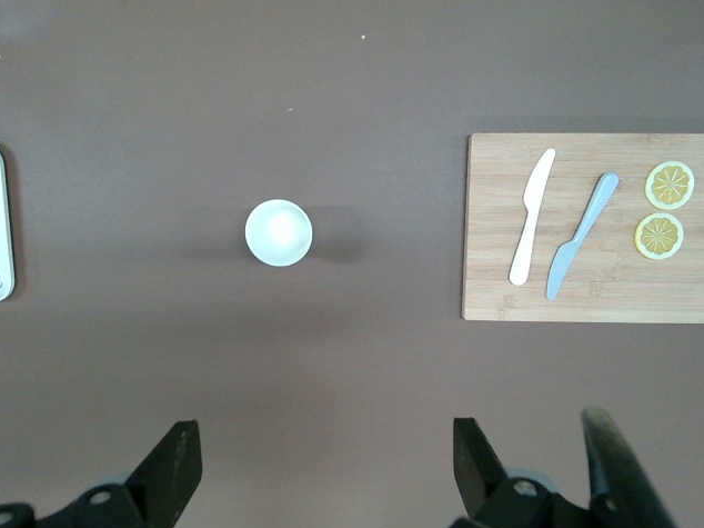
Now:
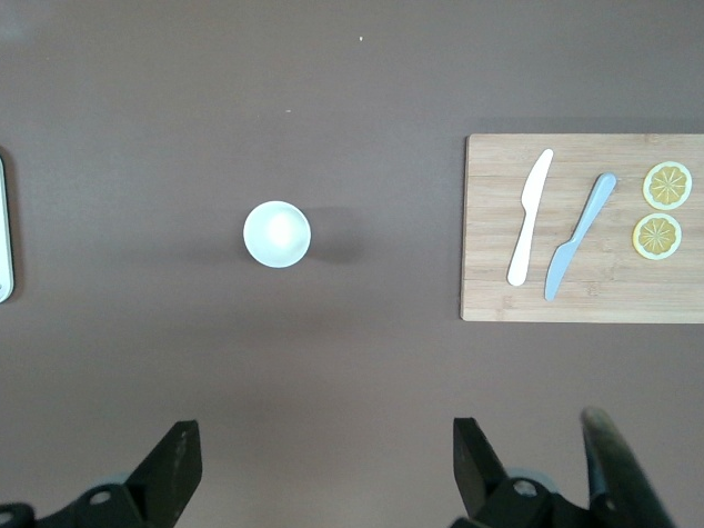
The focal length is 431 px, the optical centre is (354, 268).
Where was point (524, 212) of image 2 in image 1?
[526, 212]
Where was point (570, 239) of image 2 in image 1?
[572, 238]
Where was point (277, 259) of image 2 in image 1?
[278, 258]
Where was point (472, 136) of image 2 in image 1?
[474, 135]
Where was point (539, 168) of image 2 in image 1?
[541, 167]
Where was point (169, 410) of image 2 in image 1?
[170, 408]
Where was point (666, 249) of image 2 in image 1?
[668, 249]
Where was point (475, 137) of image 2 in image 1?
[478, 136]
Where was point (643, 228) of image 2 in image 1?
[645, 228]
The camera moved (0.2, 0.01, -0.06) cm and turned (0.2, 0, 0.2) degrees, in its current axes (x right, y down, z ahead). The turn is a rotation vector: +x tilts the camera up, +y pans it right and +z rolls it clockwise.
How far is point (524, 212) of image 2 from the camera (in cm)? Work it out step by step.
Same point in image 1: (526, 212)
Lens distortion: small
With the camera's turn undone = (526, 212) rotated by (-0.2, 0, -0.2) degrees = (526, 213)
Shift in x = 526 − 524 = 2 px, too small to triangulate
Estimated depth ≈ 54.1 cm
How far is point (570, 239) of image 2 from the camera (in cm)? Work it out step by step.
Same point in image 1: (572, 238)
Lens distortion: small
With the camera's turn undone = (572, 238) rotated by (-0.2, 0, -0.2) degrees = (572, 239)
Shift in x = 572 − 570 = 2 px, too small to triangulate
Estimated depth ≈ 54.2 cm
